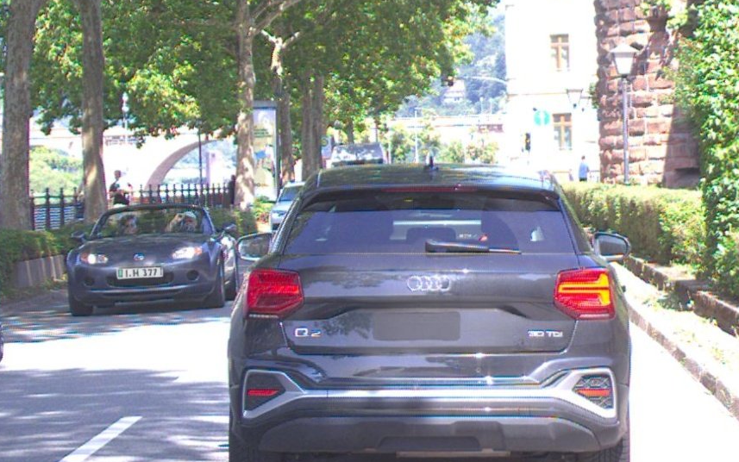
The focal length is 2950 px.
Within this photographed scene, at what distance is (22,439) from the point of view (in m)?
16.9

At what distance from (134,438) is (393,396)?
4.59 meters

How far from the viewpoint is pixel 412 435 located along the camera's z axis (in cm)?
1227

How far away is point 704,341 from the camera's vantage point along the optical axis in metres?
22.9

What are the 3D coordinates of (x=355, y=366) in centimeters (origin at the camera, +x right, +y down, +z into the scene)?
(-6, 56, 1237)

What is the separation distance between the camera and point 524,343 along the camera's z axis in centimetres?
1233

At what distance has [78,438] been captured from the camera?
1693 cm

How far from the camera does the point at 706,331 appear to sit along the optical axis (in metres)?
24.2

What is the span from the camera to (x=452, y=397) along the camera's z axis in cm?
1227

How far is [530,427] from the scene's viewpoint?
40.0 feet

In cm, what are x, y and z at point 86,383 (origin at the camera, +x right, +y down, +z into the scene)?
(-203, 109, 2138)

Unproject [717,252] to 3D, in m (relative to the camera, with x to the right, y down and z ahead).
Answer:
(3.72, 0.23, 31.46)

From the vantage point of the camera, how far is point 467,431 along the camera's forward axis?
1226cm

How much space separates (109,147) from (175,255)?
105ft
